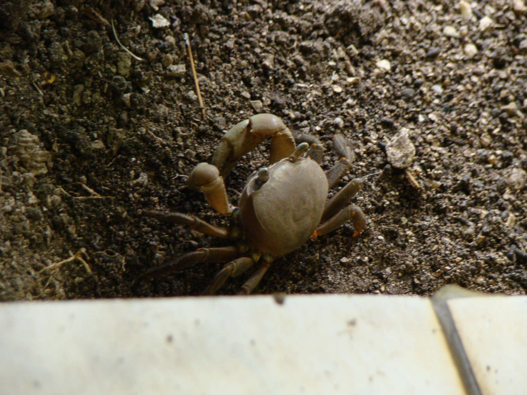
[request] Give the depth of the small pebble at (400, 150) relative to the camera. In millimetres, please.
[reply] 322
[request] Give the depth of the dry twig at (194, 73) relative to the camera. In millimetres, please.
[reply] 308
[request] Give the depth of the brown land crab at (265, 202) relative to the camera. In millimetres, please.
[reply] 279
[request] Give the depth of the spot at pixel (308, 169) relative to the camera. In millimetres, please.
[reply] 291
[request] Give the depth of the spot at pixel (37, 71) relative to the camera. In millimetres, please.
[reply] 275
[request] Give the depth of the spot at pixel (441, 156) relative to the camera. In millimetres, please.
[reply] 329
